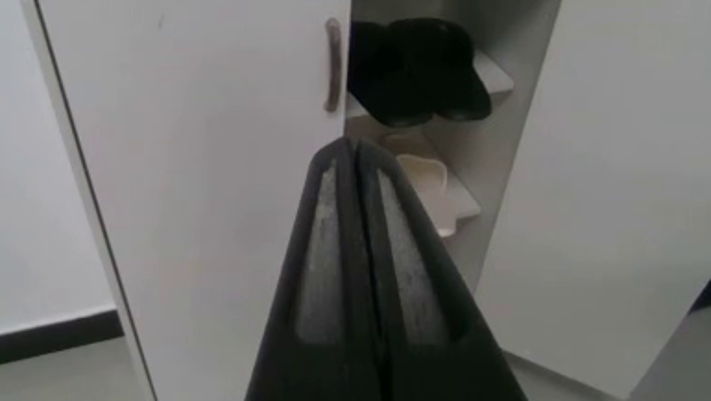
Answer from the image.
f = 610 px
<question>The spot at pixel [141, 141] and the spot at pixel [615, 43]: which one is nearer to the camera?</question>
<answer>The spot at pixel [141, 141].</answer>
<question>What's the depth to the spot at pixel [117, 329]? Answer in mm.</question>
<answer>~950 millimeters.</answer>
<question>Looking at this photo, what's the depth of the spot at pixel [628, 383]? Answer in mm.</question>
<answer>~789 millimeters.</answer>
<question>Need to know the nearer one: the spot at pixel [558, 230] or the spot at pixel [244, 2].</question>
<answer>The spot at pixel [244, 2].</answer>
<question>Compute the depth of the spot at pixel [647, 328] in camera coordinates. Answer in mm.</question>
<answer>~721 millimeters.</answer>
